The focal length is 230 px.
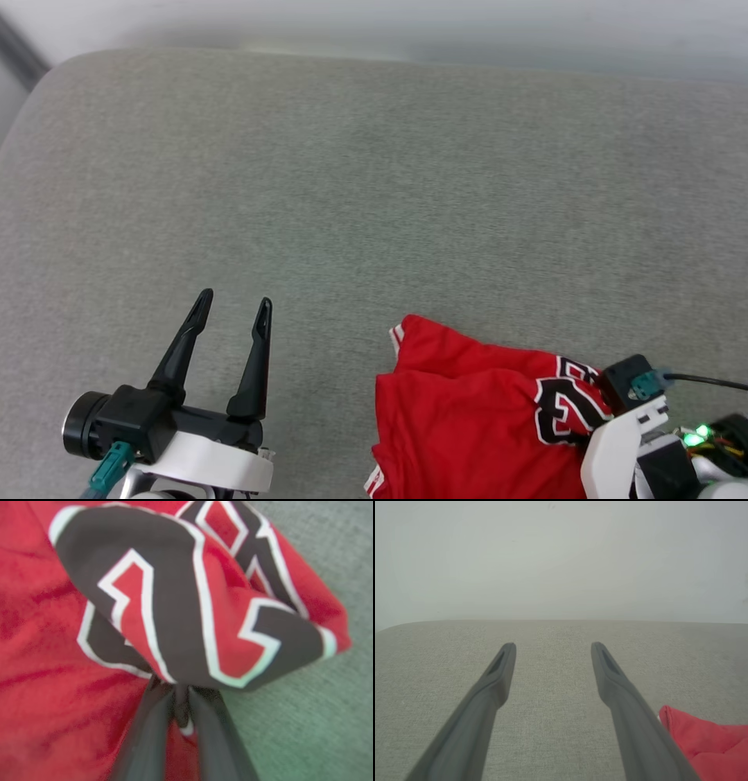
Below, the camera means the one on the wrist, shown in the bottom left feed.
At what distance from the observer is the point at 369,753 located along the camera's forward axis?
3.28 inches

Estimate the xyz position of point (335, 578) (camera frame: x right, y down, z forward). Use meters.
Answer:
(0.050, -0.021, 0.079)

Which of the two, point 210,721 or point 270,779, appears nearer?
point 210,721

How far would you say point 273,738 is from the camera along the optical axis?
0.087m

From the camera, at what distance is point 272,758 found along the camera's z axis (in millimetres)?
89

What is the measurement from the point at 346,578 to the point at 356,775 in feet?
0.235

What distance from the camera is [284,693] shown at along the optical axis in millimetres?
84

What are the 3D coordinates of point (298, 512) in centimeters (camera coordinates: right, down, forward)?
(3.8, -4.4, 7.9)

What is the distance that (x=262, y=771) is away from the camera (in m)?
0.090

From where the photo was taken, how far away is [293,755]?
0.087 m

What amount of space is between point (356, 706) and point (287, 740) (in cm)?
2.7

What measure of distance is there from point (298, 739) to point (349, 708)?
2.1cm

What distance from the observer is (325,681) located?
0.270ft

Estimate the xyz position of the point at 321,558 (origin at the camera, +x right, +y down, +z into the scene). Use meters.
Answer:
(0.046, -0.028, 0.079)

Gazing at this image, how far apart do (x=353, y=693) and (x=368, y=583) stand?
0.038 m

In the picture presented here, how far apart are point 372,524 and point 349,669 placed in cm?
5.0

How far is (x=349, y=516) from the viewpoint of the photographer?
77 millimetres

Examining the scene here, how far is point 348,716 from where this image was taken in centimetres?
8.3
